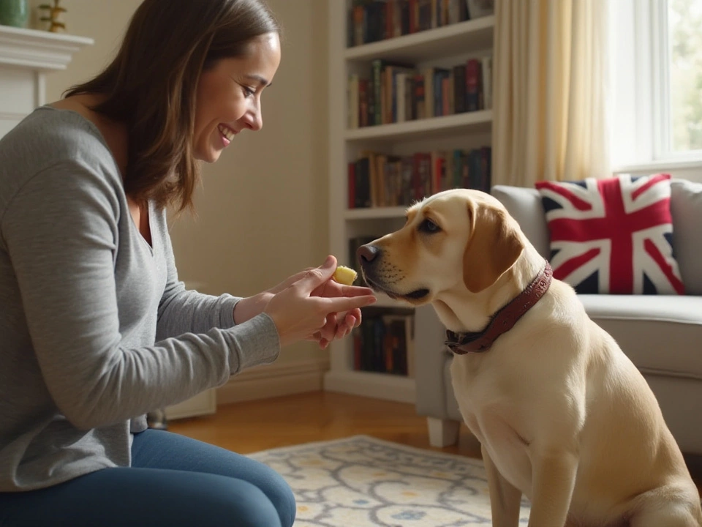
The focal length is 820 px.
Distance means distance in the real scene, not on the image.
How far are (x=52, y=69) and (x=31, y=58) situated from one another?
0.09 m

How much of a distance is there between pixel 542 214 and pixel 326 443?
112 cm

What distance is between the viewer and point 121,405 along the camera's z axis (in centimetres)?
101

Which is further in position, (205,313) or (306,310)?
(205,313)

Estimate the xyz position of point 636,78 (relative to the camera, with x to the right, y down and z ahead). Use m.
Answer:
(1.23, -0.80, 3.58)

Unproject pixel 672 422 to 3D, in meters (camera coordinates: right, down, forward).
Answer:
(0.90, 0.45, 2.32)

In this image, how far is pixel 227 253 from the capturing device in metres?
4.05

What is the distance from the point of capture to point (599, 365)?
147 cm

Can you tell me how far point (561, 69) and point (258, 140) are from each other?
1575mm

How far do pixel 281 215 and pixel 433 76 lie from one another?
3.46 feet

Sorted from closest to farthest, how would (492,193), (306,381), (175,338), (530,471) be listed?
(175,338) < (530,471) < (492,193) < (306,381)

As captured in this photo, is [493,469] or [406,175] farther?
[406,175]

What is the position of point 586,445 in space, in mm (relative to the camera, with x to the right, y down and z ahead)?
(406, 314, 1432)

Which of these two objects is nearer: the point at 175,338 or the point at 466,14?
the point at 175,338

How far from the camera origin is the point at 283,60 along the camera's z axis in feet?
14.1

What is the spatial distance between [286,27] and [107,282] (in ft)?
11.1

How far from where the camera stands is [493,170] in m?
3.55

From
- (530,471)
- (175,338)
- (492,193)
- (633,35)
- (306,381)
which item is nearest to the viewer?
(175,338)

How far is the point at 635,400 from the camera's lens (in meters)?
1.47

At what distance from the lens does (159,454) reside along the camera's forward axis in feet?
4.23

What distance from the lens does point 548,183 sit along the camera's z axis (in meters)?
2.98

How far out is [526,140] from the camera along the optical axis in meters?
3.38

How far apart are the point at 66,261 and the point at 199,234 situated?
299cm
